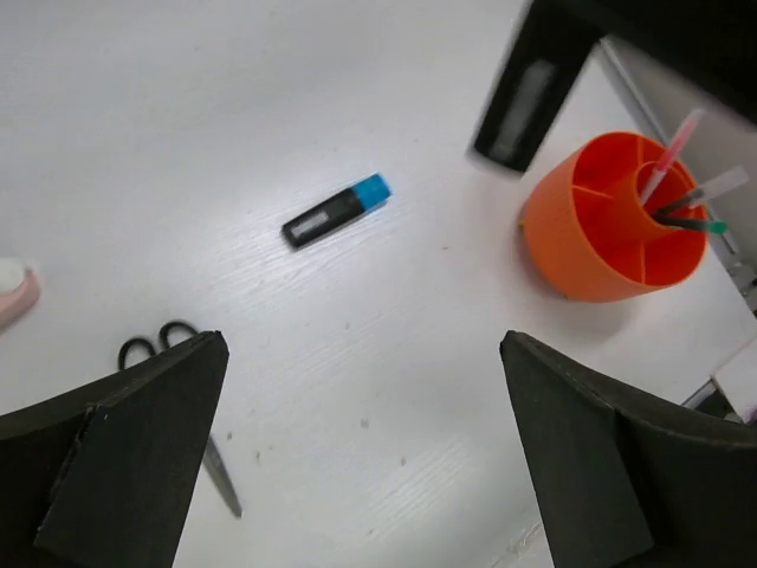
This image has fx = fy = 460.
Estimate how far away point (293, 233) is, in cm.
39.7
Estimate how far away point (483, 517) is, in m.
0.397
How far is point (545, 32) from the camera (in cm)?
14.7
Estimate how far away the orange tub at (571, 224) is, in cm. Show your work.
Real span: about 14.2 cm
Edges: (592, 141), (631, 296)
Span in the image = sqrt((631 - 592)^2 + (296 - 141)^2) = 160 px
Distance from the camera = focal length * real span / span in the image = 460 * 14.2 / 160 = 40.8 cm
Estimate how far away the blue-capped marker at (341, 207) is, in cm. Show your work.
Real span: about 10.4 cm
Edges: (285, 238), (385, 184)
Span in the image = sqrt((385 - 285)^2 + (238 - 184)^2) = 114 px
Distance from the camera = focal length * real span / span in the image = 460 * 10.4 / 114 = 42.0 cm
